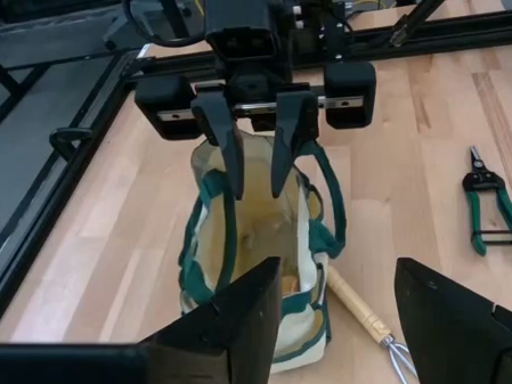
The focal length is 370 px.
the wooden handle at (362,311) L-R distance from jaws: 48 millimetres to the right
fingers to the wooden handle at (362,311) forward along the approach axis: 218 millimetres
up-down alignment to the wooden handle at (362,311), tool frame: 169 millimetres down
